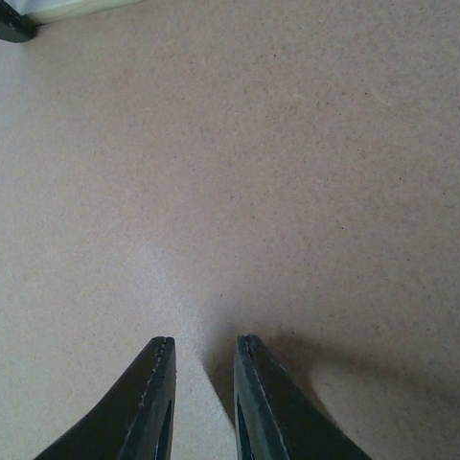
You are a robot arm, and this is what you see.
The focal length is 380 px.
on the wrist cam picture how far up or down is the backing near column 233, row 172 from where the fingers aim
Should be 37 millimeters up.
Which side of the fingers is the backing near column 233, row 172 on, and how far over?
Estimate: 8 millimeters to the right.
Quick one: depth of the backing near column 233, row 172?
Somewhere near 115 millimeters.
